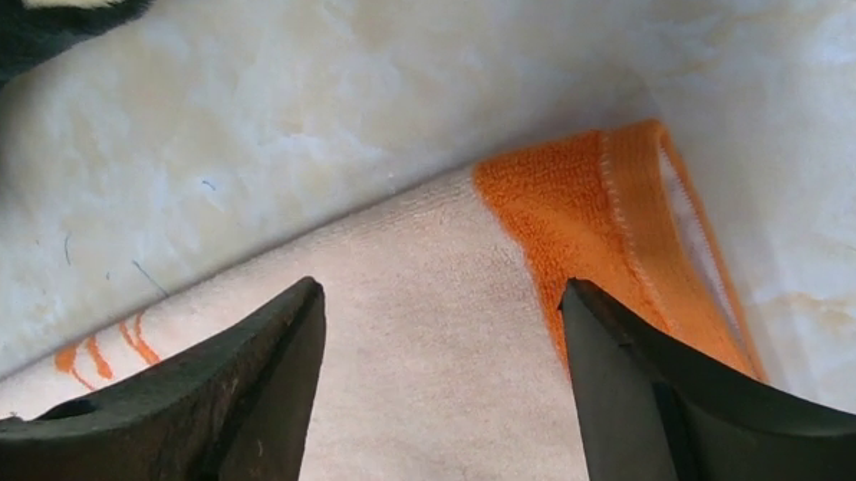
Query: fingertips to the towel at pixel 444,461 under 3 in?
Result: Nope.
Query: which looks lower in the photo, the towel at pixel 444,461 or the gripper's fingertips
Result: The towel at pixel 444,461.
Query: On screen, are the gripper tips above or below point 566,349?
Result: Above.
